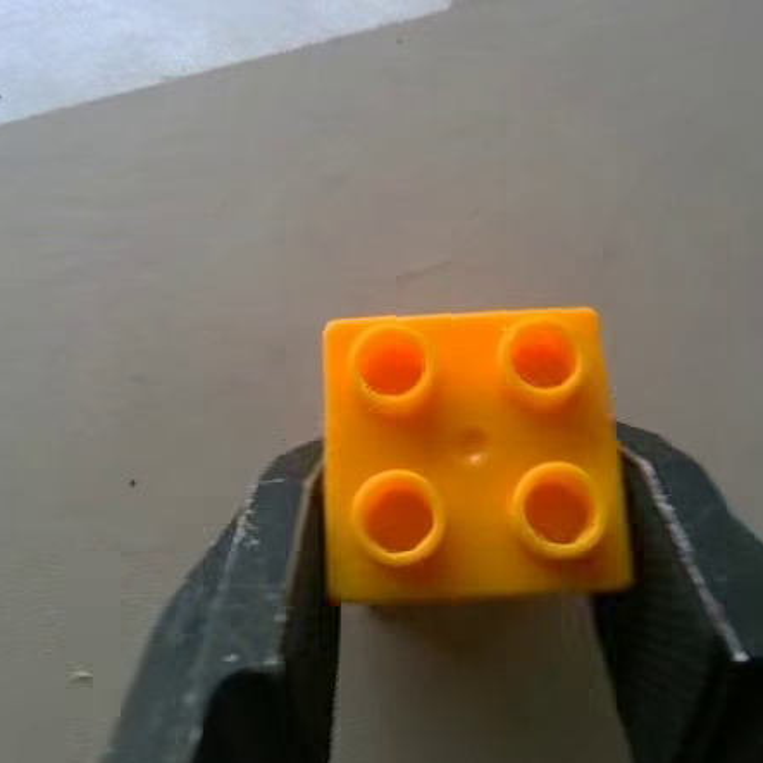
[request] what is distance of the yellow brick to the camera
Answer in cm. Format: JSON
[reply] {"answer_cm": 7.9}
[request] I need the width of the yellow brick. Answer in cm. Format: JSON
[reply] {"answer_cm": 3.4}
